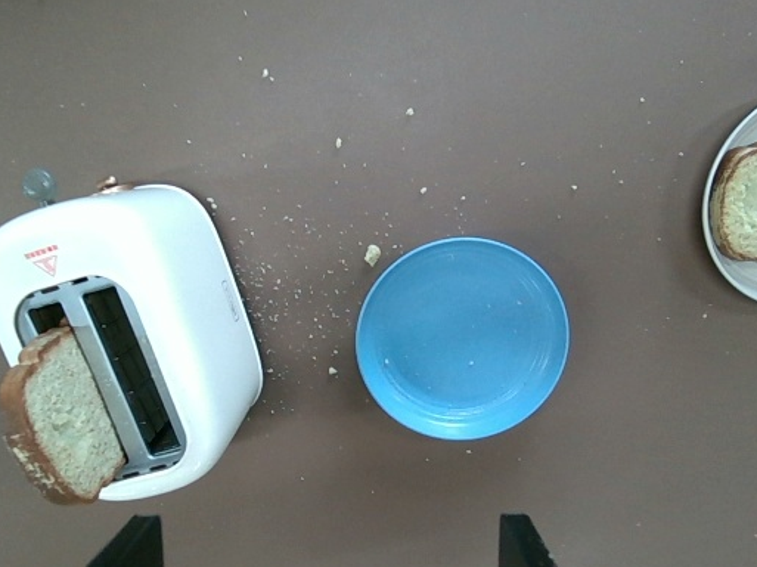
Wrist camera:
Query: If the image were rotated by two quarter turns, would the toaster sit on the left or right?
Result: Right.
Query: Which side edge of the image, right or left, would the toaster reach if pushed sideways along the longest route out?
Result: Right.
